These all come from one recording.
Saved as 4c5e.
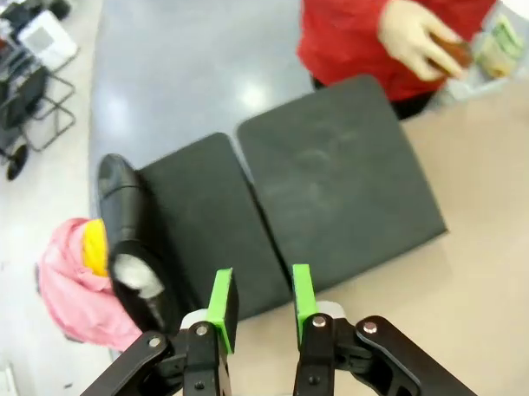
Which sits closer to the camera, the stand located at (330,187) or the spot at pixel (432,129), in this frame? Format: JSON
{"result": "stand located at (330,187)"}
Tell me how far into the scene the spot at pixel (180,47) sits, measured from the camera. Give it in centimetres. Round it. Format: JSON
{"result_cm": 214}
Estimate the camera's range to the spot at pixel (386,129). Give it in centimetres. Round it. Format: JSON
{"result_cm": 39}
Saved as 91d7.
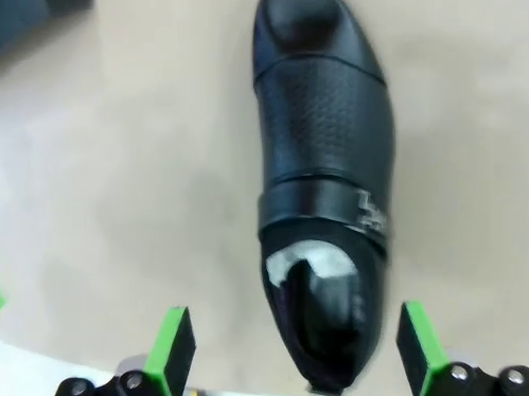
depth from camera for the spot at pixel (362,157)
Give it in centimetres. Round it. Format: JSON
{"result_cm": 22}
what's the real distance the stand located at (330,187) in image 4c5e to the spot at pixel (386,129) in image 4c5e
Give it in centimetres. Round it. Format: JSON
{"result_cm": 11}
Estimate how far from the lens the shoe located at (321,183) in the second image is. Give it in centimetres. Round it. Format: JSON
{"result_cm": 20}
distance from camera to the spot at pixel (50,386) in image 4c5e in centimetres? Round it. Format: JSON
{"result_cm": 139}
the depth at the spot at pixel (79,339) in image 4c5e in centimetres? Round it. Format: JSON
{"result_cm": 76}
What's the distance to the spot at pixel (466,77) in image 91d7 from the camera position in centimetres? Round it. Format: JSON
{"result_cm": 23}
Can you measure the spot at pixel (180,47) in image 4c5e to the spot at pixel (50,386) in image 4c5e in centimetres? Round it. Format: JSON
{"result_cm": 255}
